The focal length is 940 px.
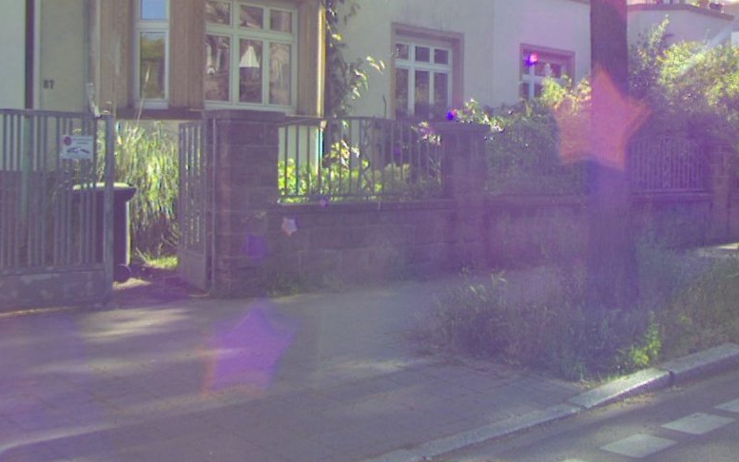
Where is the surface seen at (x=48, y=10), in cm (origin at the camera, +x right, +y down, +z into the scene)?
(-448, -296, 1293)

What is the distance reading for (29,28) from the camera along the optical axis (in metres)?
12.9

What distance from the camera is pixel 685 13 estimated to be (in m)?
22.8

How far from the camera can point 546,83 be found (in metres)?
18.9

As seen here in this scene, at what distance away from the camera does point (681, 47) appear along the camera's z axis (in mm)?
20988

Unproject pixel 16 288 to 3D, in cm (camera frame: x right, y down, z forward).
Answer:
(-297, 46, 795)

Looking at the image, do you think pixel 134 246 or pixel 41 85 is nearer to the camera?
pixel 134 246

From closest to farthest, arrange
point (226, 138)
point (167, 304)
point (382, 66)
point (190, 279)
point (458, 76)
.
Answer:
1. point (167, 304)
2. point (226, 138)
3. point (190, 279)
4. point (382, 66)
5. point (458, 76)

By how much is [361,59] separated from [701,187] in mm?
6252

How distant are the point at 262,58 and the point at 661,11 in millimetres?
10626

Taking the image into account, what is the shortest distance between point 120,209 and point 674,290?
5.87m

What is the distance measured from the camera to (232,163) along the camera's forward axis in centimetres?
921

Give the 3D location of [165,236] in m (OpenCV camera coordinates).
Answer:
(-2.56, 0.06, 11.86)

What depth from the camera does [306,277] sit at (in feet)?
32.5

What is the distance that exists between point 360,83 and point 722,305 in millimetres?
9851

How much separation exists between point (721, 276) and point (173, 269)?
5.78m

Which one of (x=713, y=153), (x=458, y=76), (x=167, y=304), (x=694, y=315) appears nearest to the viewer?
(x=694, y=315)

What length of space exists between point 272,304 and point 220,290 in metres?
0.79

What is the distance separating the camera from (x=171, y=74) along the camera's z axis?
43.3 feet

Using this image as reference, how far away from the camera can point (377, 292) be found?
31.4ft

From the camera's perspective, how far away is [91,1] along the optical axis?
43.8 ft

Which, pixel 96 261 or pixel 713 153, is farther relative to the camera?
pixel 713 153
